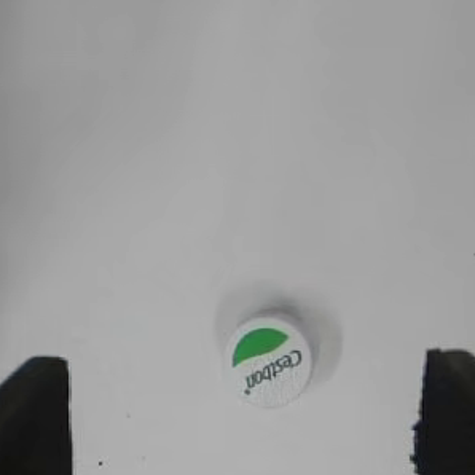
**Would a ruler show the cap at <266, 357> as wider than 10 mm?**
Yes.

